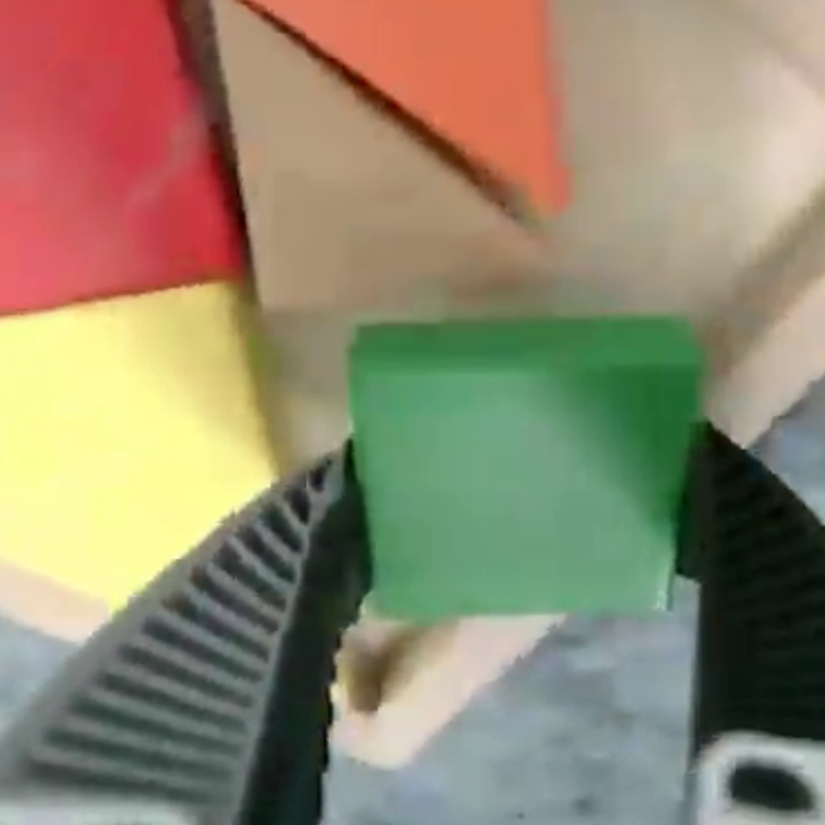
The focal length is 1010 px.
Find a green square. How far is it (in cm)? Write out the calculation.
Position in the image: (522, 443)
Endpoints: (359, 474), (685, 460)
Span in the image = √((685 − 359)² + (474 − 460)²) = 326 px
Physical span ≈ 3.7 cm
Distance from the camera = focal length × physical span / span in the image = 1010 × 3.7 / 326 = 11.5 cm
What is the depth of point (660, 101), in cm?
10.6
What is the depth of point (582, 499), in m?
0.117
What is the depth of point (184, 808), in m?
0.076
